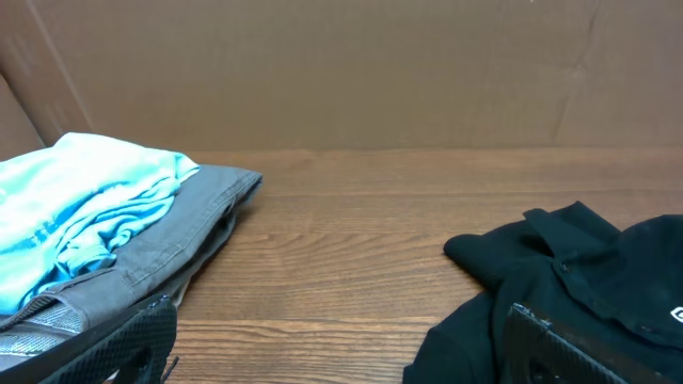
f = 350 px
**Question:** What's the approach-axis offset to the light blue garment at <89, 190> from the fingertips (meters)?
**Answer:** 0.205 m.

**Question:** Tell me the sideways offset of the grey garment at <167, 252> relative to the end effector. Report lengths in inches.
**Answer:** 5.8 in left.

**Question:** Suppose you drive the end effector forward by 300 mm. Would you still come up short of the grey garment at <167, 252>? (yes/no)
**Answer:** No.

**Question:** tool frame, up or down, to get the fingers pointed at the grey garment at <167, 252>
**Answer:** Down.

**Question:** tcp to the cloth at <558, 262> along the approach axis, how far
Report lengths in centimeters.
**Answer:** 18.8 cm.

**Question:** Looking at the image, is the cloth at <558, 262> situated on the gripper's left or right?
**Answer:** Right.

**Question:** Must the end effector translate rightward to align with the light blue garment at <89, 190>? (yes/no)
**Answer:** No.

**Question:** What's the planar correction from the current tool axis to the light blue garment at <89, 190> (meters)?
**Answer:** 0.227 m left, 0.060 m down.

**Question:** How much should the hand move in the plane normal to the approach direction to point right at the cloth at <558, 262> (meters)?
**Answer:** 0.200 m right, 0.126 m down.

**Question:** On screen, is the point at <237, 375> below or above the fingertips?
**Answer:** Below.

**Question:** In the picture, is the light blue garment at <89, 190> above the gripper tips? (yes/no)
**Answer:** Yes.

